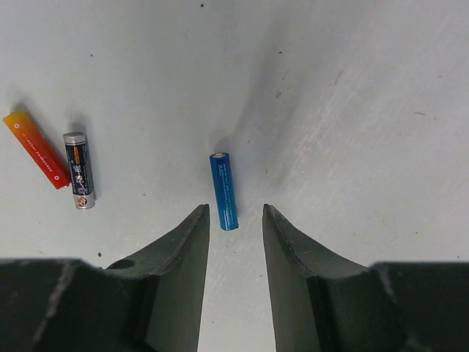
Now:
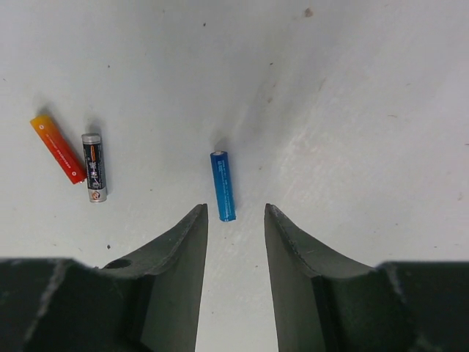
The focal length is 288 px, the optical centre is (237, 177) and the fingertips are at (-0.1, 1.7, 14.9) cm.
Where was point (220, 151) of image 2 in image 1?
[221, 153]
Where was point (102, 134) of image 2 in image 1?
[87, 134]
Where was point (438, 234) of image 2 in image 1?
[462, 242]
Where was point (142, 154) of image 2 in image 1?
[133, 156]
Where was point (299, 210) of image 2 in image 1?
[308, 217]
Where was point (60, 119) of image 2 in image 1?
[38, 117]
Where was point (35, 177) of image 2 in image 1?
[14, 180]
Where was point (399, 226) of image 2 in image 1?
[419, 234]
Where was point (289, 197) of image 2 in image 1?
[298, 203]
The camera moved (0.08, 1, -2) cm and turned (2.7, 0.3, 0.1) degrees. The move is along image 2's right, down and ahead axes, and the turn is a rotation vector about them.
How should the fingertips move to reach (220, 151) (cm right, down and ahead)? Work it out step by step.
Match in image 1: (221, 153)
Lens distortion: small
Corrected for the turn = (221, 153) rotated by (-2.7, -0.3, -0.1) degrees = (220, 167)
Disparity in y = 167 - 151 = 16 px
Pixels from centre = 167 - 177 = -10 px
Depth = (focal length * move down - pixels from centre * move ahead) / disparity = (288 * 1 - (-10) * (-2)) / 16 = (288 - 20) / 16 = 268 / 16 = 16.8 cm
Right of the camera = (x - centre x) * depth / focal length = (220 - 237) * 16.8 / 288 = -1.0 cm
Down from the camera = (y - centre y) * depth / focal length = (151 - 177) * 16.8 / 288 = -1.5 cm
Offset = (right, down, depth) - fingertips = (-1.0, -1.5, 16.8) - (-0.1, 1.7, 14.9) = (-0.9, -3.2, 1.9) cm
If I closed now, would that point be between the fingertips? no
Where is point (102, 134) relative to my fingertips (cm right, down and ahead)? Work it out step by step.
Match in image 1: (87, 134)
Lens distortion: small
Corrected for the turn = (87, 134) rotated by (-2.7, -0.3, -0.1) degrees = (86, 148)
Disparity in x = 86 - 102 = -16 px
Pixels from centre = 86 - 237 = -151 px
Depth = (focal length * move right - pixels from centre * move ahead) / disparity = (288 * 0.08 - (-151) * (-2)) / (-16) = (23.04 - 302) / (-16) = -278.96 / (-16) = 17.4 cm
Right of the camera = (x - centre x) * depth / focal length = (102 - 237) * 17.4 / 288 = -8.2 cm
Down from the camera = (y - centre y) * depth / focal length = (134 - 177) * 17.4 / 288 = -2.6 cm
Offset = (right, down, depth) - fingertips = (-8.2, -2.6, 17.4) - (-0.1, 1.7, 14.9) = (-8.1, -4.3, 2.5) cm
If I closed now, would that point be between the fingertips? no
